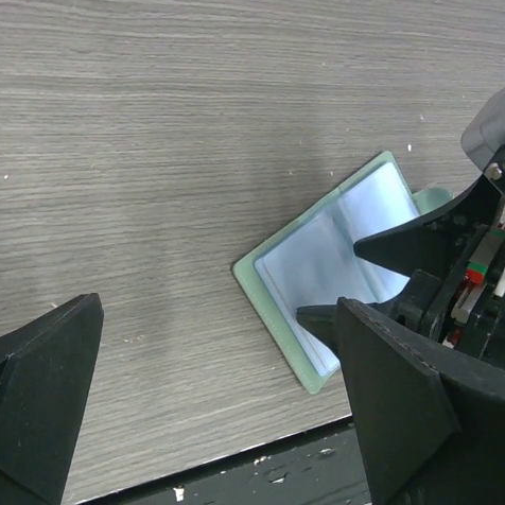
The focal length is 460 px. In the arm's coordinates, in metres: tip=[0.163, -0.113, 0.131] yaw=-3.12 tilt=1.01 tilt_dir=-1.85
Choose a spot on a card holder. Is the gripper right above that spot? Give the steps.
Card holder: pixel (316, 266)
Where the gripper would land: (126, 297)
Error right in the image ≈ 0.129 m
Error up in the image ≈ 0.019 m
Image right, in the arm's axes = (cos(yaw), sin(yaw)) = (cos(-3.12), sin(-3.12)) = (-1.000, -0.022)
Image up, in the arm's axes = (-sin(yaw), cos(yaw)) = (0.022, -1.000)
Move = error right · image right + error up · image up = 0.129 · (-1.000, -0.022) + 0.019 · (0.022, -1.000) = (-0.129, -0.022) m
New position = tip + move = (0.163, -0.113) + (-0.129, -0.022) = (0.034, -0.135) m
Distance to move = √((-0.129)² + (-0.022)²) = 0.131 m
Lined up (within 0.02 m)? 0.131 ≥ 0.02, so no
